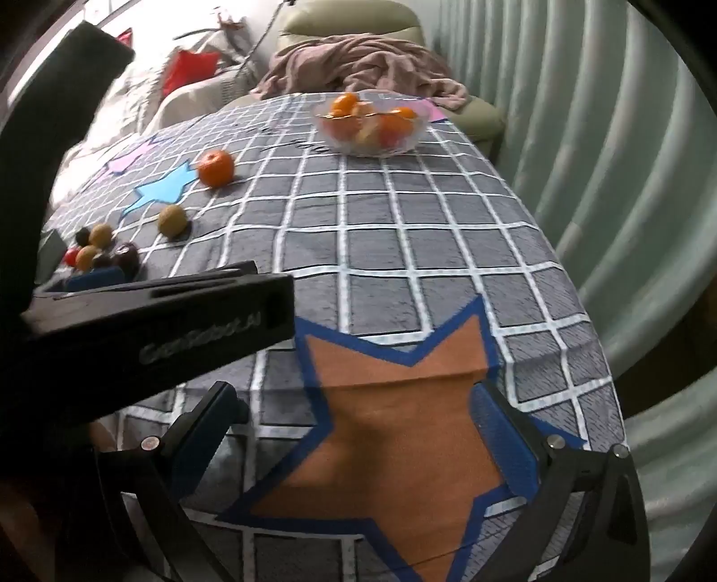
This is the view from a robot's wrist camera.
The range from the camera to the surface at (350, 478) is 93 millimetres.
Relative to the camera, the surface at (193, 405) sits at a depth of 108 millimetres.
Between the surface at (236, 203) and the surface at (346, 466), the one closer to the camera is the surface at (346, 466).
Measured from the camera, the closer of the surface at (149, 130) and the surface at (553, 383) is the surface at (553, 383).
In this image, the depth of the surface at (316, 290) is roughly 147 millimetres.
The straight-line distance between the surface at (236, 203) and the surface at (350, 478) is 209 millimetres.
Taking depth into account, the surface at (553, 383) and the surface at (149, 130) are 1296 millimetres apart.
